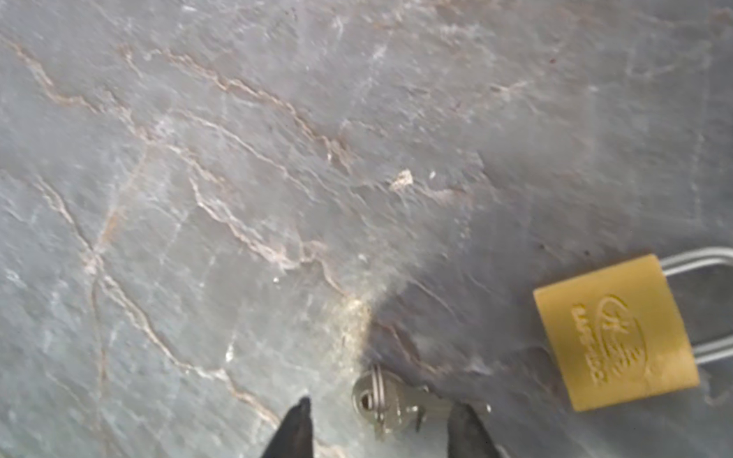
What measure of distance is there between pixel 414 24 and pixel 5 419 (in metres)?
0.17

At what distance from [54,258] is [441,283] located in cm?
11.8

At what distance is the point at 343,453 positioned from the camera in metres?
0.13

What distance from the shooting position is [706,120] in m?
0.09

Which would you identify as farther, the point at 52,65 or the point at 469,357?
the point at 52,65

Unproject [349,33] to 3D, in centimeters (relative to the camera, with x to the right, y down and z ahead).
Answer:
(-0.4, -4.5, 11.0)

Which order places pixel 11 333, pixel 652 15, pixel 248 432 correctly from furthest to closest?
pixel 11 333
pixel 248 432
pixel 652 15

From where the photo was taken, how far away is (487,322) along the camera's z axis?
0.365 ft

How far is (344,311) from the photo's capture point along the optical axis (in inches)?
4.79

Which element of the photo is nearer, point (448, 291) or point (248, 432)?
point (448, 291)

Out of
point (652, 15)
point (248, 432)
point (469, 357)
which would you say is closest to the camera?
point (652, 15)

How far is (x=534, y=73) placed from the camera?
100 mm

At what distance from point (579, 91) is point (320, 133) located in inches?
2.39

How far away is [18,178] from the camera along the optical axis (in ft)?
0.49

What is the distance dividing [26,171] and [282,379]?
0.10 m

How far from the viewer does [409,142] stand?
11.0 cm

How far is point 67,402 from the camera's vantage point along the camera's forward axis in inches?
6.06

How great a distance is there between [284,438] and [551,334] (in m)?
0.05

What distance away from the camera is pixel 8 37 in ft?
0.47

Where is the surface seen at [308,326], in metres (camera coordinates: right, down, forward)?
(-0.015, 0.023, 0.125)

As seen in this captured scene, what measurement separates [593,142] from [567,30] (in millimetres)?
23

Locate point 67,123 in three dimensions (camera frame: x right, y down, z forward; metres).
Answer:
(-0.089, -0.030, 0.140)

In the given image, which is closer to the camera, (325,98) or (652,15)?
(652,15)
